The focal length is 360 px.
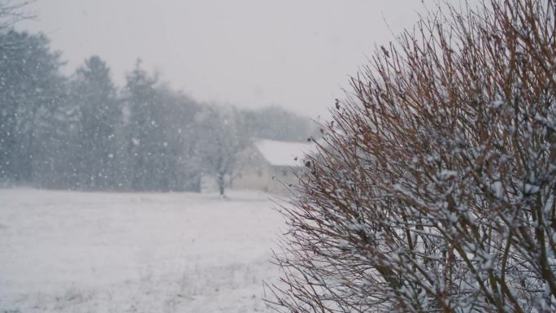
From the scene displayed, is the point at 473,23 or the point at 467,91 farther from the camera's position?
the point at 473,23

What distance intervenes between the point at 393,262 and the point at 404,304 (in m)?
0.31

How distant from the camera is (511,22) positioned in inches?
108

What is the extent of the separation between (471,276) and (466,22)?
8.15ft

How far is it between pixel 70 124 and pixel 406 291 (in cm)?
5053

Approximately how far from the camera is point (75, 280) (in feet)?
33.6

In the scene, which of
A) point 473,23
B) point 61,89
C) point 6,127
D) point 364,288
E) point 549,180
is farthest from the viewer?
point 61,89

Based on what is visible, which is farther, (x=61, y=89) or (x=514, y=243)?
(x=61, y=89)

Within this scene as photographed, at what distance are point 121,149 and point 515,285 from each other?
47269 millimetres

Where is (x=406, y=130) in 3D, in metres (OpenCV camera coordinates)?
(0.97, -0.20, 2.71)

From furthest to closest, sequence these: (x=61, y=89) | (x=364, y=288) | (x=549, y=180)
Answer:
(x=61, y=89)
(x=364, y=288)
(x=549, y=180)

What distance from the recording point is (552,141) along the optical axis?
2.43 m

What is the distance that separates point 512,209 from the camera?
236cm

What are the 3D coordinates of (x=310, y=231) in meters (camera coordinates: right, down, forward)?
(0.30, 0.70, 3.38)

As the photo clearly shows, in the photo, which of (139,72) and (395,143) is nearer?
(395,143)

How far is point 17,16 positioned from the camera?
702 cm

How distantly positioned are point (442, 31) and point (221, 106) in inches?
1756

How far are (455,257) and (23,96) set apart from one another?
47318 mm

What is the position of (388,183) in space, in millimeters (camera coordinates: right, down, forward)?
(887, 216, 2885)

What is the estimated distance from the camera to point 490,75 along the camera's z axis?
2754 mm

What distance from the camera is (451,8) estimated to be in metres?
3.49

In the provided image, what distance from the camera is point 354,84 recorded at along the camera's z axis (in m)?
3.34

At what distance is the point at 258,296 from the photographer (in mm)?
9156
